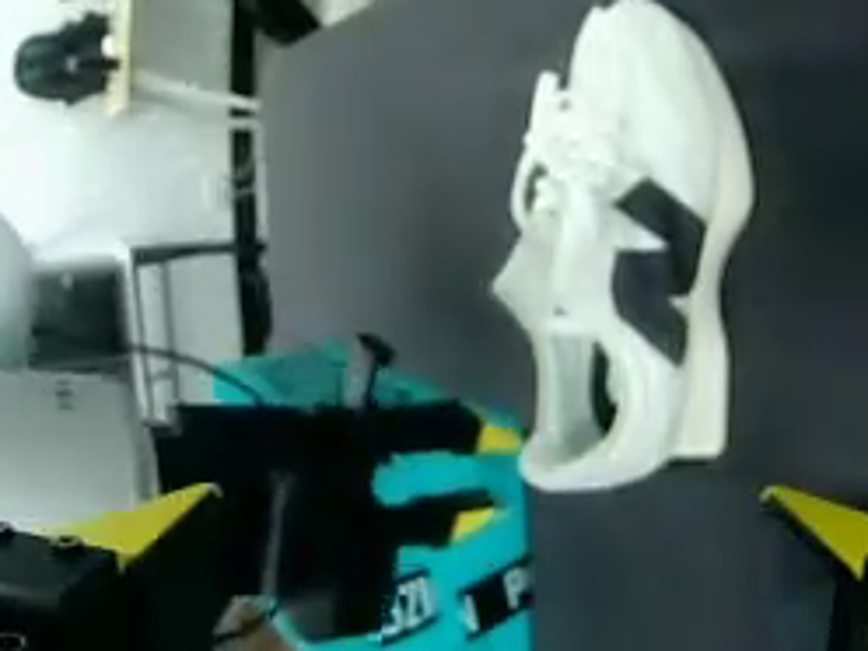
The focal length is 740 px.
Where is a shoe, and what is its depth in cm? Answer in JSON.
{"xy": [628, 194], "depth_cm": 40.5}
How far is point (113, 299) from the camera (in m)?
2.538
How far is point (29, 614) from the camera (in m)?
0.062
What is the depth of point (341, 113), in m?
0.841
